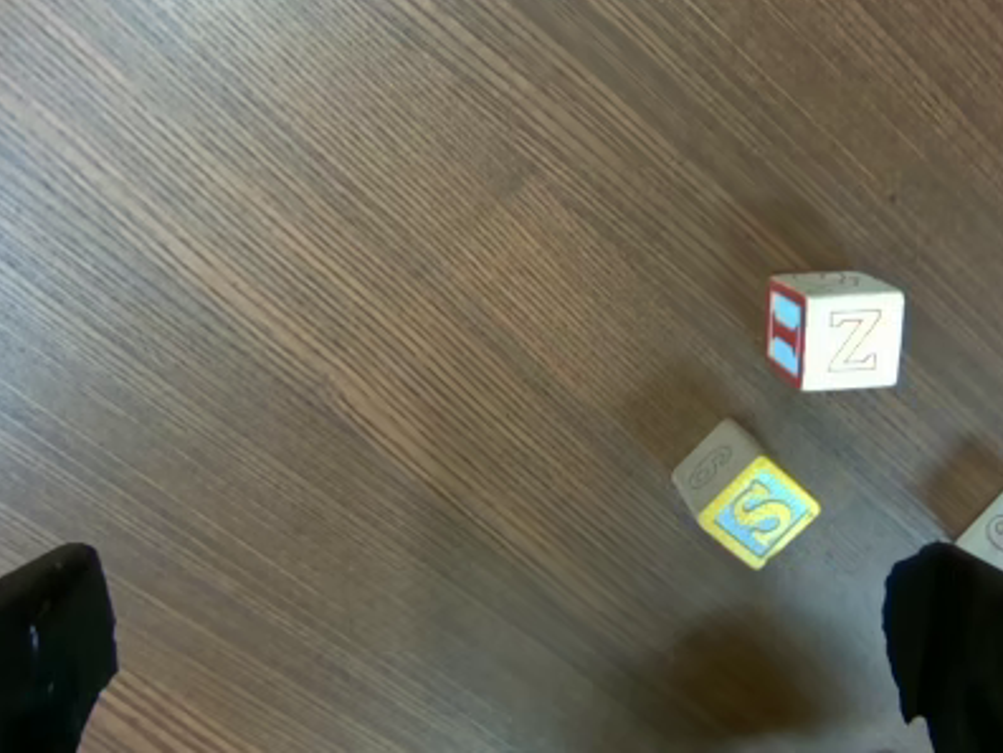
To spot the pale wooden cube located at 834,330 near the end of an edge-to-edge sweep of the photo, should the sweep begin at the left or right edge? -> left
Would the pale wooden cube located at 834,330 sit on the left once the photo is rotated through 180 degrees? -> yes
